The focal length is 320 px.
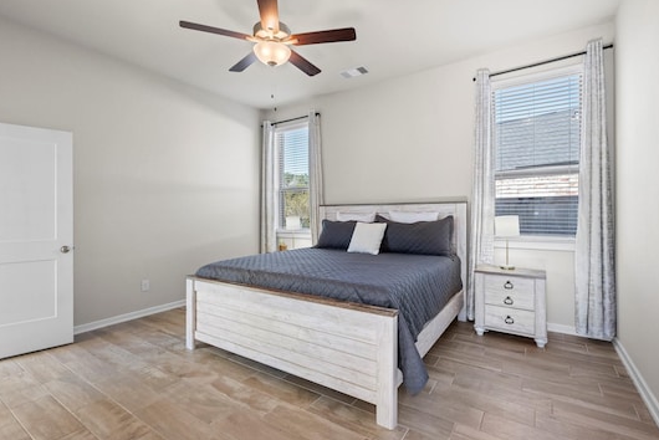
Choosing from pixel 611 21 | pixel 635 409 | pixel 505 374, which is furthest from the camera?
pixel 611 21

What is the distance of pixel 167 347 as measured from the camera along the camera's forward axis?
2856mm

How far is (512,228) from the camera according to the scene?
289cm

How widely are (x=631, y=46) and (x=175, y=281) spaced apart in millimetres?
4972

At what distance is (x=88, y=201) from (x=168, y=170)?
93 centimetres

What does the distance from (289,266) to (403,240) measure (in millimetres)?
1375

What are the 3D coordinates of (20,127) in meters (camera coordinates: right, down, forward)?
(-2.60, -0.78, 2.68)

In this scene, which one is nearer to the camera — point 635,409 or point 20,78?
point 635,409

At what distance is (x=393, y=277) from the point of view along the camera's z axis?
2163 mm

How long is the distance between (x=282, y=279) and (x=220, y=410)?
85cm

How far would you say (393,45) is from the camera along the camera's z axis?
3.22 meters

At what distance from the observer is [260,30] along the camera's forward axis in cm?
223

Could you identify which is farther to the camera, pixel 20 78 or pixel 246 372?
pixel 20 78

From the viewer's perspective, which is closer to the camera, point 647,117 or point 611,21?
point 647,117

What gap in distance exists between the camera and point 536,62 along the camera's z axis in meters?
3.15

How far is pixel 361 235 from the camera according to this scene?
3487mm

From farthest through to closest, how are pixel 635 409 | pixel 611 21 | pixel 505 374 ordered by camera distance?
1. pixel 611 21
2. pixel 505 374
3. pixel 635 409

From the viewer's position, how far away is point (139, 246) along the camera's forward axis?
374cm

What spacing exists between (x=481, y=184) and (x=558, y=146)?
0.78 meters

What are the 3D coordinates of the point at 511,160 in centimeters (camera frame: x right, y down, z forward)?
(191, -63, 337)

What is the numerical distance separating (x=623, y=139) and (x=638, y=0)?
976 millimetres

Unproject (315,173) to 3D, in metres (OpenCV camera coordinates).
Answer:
(-0.21, -0.69, 4.67)

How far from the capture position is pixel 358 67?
3.73 metres
